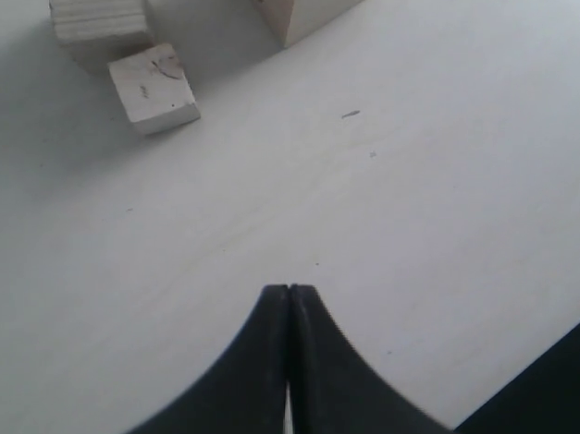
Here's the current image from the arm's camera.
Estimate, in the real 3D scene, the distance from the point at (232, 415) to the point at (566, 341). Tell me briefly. approx 34.1 centimeters
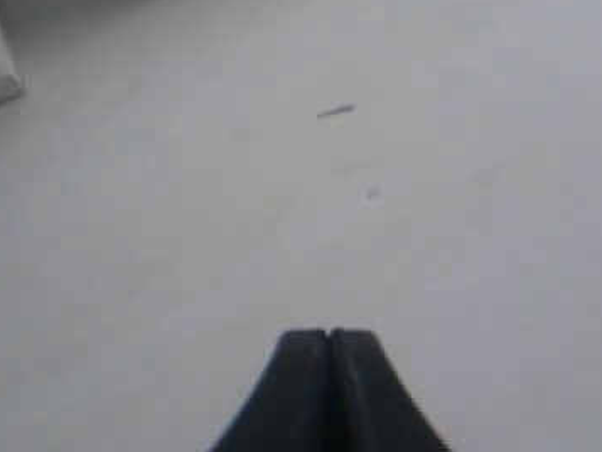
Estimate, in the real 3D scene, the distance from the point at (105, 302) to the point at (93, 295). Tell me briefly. approx 0.4 centimeters
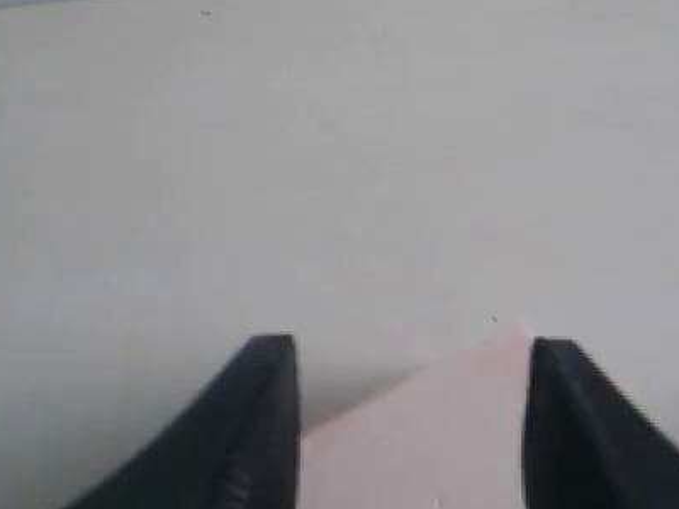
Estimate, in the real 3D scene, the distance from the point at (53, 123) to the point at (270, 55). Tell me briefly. approx 8.8 centimeters
